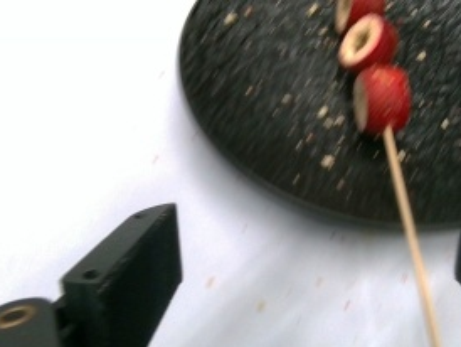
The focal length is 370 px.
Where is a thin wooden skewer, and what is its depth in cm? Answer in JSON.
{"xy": [389, 137], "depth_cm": 16.8}
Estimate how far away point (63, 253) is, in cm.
16.1
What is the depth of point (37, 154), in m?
0.18
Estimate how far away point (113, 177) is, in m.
0.18
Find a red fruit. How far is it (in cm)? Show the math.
Location: (369, 46)
Endpoints: (346, 34), (393, 57)
Apparent size = √((393 − 346)² + (57 − 34)²) = 52 px
Physical size ≈ 2.8 cm
Distance = focal length × physical size / apparent size = 370 × 2.8 / 52 = 19.9 cm
